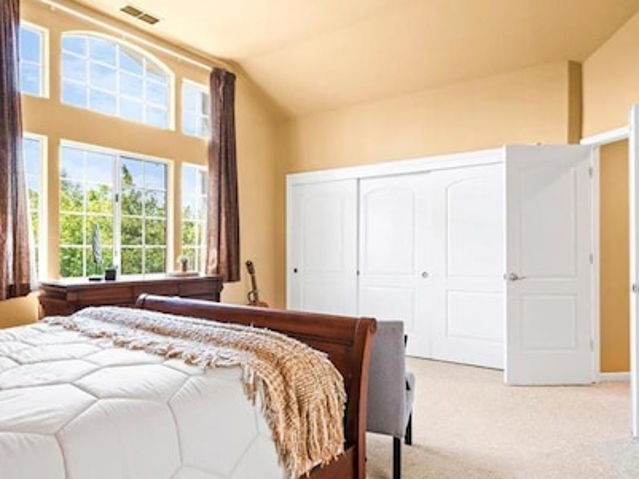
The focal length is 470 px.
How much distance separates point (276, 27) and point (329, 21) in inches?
20.3

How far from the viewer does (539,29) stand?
14.1 feet

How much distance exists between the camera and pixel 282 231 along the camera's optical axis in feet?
20.3

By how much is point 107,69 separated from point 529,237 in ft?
13.7

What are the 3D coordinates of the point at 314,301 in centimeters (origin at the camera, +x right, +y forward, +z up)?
(-8, 588, -78)

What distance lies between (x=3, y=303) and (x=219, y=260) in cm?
226

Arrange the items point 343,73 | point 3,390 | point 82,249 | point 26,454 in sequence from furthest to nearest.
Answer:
point 343,73 → point 82,249 → point 3,390 → point 26,454

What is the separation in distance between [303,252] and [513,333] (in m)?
2.65

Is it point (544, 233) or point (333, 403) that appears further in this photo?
point (544, 233)

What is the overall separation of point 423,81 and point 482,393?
3.20 meters

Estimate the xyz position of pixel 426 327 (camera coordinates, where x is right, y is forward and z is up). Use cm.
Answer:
(110, 506, -93)

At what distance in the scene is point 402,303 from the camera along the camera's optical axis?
5255 millimetres

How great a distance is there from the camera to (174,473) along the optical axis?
3.92 feet

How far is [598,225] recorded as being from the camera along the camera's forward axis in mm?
4410

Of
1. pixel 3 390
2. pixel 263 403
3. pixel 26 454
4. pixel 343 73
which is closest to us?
pixel 26 454

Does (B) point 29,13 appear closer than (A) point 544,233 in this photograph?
Yes

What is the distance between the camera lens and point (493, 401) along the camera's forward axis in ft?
11.9

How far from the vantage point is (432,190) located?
16.7 feet

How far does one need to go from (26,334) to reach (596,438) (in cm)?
322

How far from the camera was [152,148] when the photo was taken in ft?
15.2

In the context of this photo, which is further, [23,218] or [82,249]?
[82,249]

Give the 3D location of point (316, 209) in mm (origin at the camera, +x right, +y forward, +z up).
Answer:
(-62, 5871, 374)

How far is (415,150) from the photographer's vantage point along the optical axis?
5291 millimetres
